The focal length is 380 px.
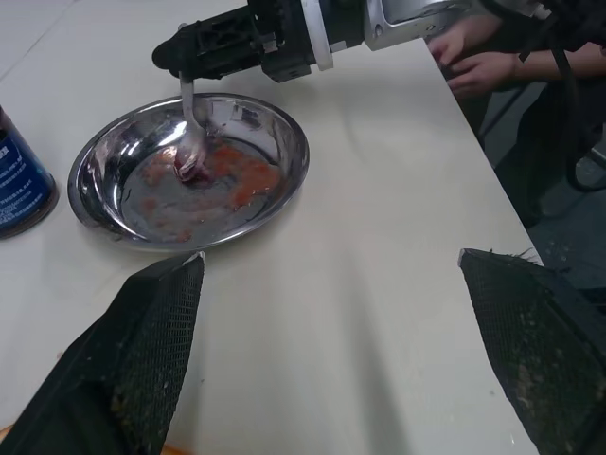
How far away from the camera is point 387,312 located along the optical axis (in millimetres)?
182

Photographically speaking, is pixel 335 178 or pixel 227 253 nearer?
pixel 227 253

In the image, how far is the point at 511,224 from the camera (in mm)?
218

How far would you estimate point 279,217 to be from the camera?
0.733 ft

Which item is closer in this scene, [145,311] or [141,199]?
[145,311]

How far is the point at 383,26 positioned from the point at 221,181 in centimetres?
13.7

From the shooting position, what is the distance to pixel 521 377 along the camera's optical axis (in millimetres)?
75

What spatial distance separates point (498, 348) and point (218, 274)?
14.6 centimetres

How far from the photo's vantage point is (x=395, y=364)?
0.165 meters

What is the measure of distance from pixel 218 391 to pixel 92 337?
0.360 ft

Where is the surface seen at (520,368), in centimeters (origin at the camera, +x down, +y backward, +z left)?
(2.8, -7.5, -4.5)

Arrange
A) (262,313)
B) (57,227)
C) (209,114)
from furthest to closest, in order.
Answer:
(209,114) → (57,227) → (262,313)

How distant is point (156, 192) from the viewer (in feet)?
0.774

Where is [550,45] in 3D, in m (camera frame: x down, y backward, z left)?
(-0.115, -0.224, -0.153)

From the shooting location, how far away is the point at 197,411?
0.154 metres

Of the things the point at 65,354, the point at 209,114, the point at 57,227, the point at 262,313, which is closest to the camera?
the point at 65,354

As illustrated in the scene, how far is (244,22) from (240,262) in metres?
0.150

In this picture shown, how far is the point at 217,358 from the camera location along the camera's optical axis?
169 mm

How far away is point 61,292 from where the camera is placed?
0.633 ft

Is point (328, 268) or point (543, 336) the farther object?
point (328, 268)

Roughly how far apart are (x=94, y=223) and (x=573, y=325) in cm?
20.4

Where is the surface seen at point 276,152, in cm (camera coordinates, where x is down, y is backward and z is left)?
(-5.3, -24.5, 1.6)
